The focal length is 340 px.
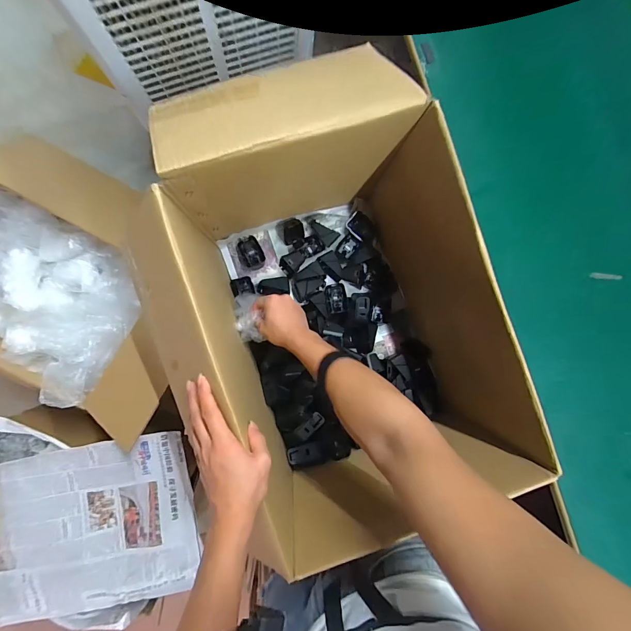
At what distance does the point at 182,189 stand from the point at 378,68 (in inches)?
12.28

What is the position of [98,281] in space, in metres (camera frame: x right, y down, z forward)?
(-0.556, -0.088, 0.875)

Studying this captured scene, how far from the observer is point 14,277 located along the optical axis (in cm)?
85.6

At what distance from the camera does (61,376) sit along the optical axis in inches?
32.63

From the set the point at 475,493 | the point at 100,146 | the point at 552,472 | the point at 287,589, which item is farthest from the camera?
the point at 100,146

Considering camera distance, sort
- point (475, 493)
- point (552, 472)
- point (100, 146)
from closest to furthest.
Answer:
1. point (475, 493)
2. point (552, 472)
3. point (100, 146)

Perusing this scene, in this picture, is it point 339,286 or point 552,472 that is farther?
point 339,286

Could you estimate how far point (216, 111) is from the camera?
1.494 feet

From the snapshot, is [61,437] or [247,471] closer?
[247,471]

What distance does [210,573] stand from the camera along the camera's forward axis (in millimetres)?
334

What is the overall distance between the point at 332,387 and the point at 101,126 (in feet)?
4.216

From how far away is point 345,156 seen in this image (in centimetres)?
51.9

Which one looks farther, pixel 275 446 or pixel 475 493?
pixel 275 446

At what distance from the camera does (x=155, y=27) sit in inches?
22.27

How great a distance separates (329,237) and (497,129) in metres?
0.417

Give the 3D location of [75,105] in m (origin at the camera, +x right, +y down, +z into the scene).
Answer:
(-0.794, -0.694, 1.128)

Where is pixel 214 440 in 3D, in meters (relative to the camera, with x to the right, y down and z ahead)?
(-0.119, 0.147, 0.401)

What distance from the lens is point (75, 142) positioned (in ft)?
3.896

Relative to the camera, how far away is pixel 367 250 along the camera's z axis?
76.2 centimetres

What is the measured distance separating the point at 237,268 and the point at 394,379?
436mm

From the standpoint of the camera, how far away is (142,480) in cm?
82.4

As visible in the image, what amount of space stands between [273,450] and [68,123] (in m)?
1.280

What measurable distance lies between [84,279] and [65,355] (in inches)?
7.69
